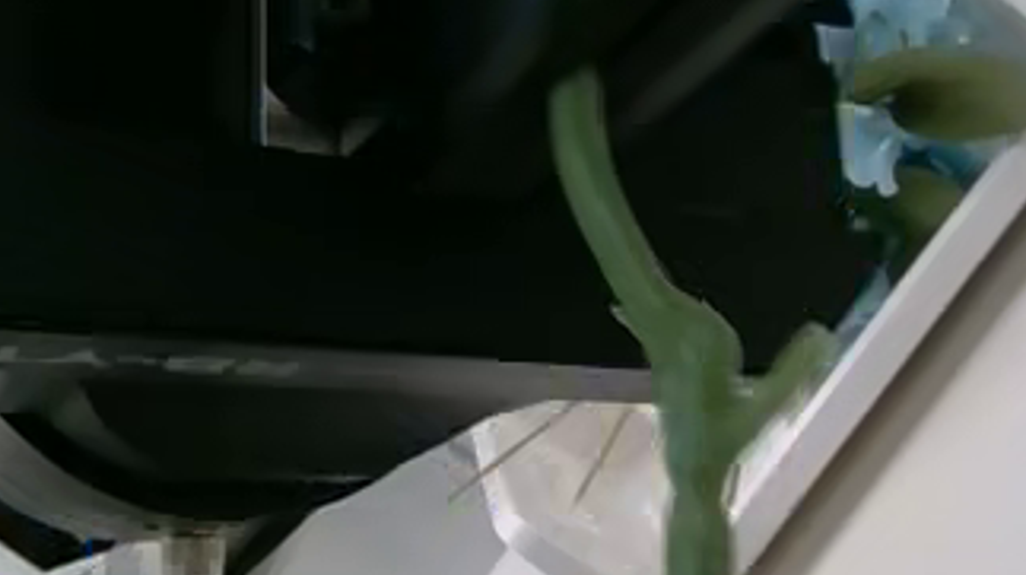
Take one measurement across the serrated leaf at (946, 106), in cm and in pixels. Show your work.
Physical size ~ 4.6 cm
Edge pixels: (946, 49), (946, 141)
Apparent size = 141 - 49 = 92 px
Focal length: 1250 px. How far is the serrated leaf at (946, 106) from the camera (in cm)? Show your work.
Depth = focal length * physical size / apparent size = 1250 * 4.6 / 92 = 62.5 cm
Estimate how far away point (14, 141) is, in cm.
10.8
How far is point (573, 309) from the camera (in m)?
0.132
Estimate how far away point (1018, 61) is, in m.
0.603
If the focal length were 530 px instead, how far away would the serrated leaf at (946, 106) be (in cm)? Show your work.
Depth = focal length * physical size / apparent size = 530 * 4.6 / 92 = 26.5 cm
